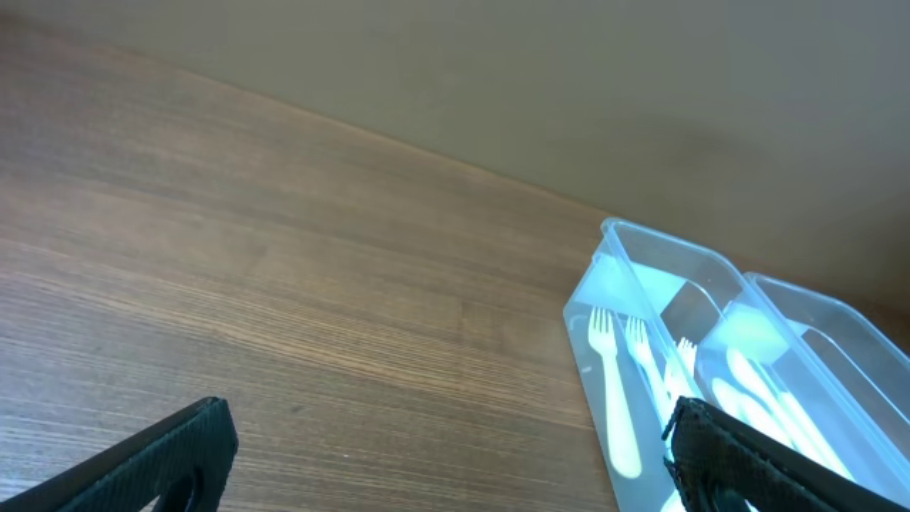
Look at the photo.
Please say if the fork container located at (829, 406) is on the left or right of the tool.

right

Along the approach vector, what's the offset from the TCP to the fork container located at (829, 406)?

19.6 centimeters

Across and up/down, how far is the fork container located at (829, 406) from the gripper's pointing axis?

right 28.9 centimeters, down 18.6 centimeters

